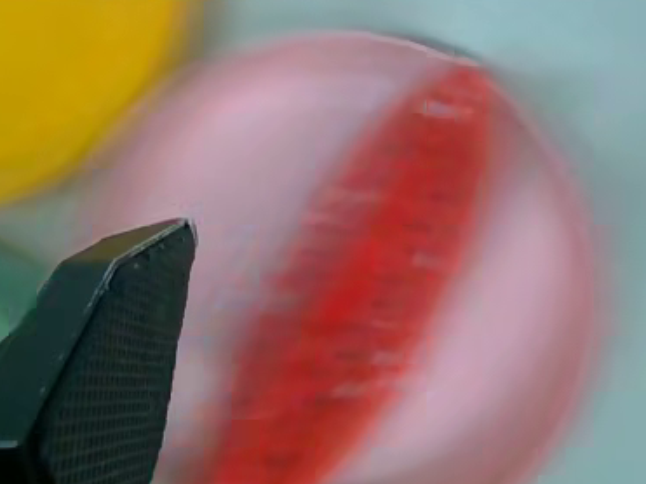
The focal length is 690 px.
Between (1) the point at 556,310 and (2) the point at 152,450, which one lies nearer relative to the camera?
(2) the point at 152,450

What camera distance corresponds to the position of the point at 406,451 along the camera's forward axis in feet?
0.77

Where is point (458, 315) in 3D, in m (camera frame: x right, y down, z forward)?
(0.049, 0.026, 0.245)

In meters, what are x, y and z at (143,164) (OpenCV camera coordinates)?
(-0.070, -0.031, 0.271)

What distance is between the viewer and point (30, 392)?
0.208 ft

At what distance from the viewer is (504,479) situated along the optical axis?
22.7 centimetres

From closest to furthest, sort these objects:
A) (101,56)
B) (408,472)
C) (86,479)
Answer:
1. (86,479)
2. (408,472)
3. (101,56)

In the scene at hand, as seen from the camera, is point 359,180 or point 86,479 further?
point 359,180

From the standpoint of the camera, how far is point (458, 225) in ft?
0.79

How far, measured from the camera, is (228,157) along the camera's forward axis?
0.866 ft

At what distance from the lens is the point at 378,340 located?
0.23 metres

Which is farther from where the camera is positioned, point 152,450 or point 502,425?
point 502,425

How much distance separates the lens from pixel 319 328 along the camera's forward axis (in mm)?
235

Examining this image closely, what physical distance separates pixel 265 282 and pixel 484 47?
5.12 inches

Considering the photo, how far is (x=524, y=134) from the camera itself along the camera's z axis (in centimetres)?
25.1

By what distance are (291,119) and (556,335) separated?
0.12 m

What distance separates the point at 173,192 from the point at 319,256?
64 millimetres

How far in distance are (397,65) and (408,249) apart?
0.07 metres

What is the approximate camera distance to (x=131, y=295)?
0.08m

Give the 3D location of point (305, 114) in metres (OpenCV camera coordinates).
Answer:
(-0.006, -0.050, 0.264)

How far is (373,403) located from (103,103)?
0.17m

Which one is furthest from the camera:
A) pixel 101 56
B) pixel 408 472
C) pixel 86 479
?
pixel 101 56
